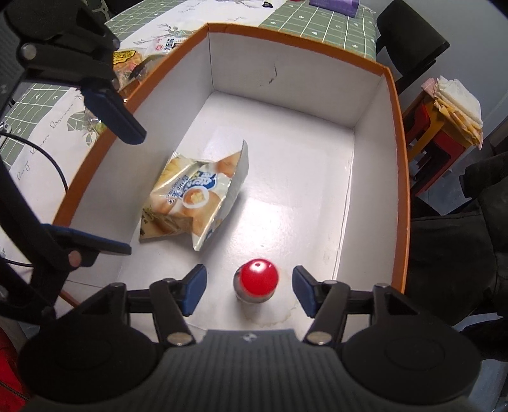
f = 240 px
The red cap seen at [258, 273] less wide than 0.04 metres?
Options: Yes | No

Yes

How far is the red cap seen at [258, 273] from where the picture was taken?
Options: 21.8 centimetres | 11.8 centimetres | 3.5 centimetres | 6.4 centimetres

11.8 centimetres

